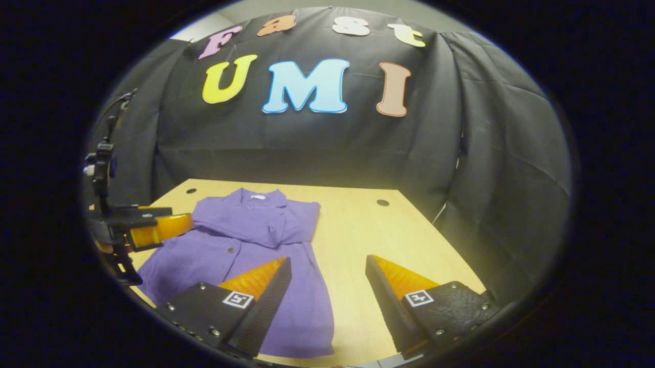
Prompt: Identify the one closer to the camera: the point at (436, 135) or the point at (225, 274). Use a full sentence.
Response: Of the point at (225, 274) and the point at (436, 135), the one nearer the lens is the point at (225, 274).

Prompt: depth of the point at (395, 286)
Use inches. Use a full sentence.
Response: Seen from the camera, the point at (395, 286) lies at a depth of 3.3 inches.

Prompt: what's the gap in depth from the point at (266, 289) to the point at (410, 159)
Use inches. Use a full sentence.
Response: The additional distance from the camera to the point at (410, 159), beyond the point at (266, 289), is 23.6 inches.

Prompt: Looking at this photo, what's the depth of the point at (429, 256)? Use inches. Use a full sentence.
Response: The estimated depth of the point at (429, 256) from the camera is 13.2 inches.

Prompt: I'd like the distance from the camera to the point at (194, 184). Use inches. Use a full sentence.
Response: The point at (194, 184) has a depth from the camera of 23.6 inches.

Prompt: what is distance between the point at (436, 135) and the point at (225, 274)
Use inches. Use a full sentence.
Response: From the point at (436, 135) to the point at (225, 274) it is 35.6 inches.

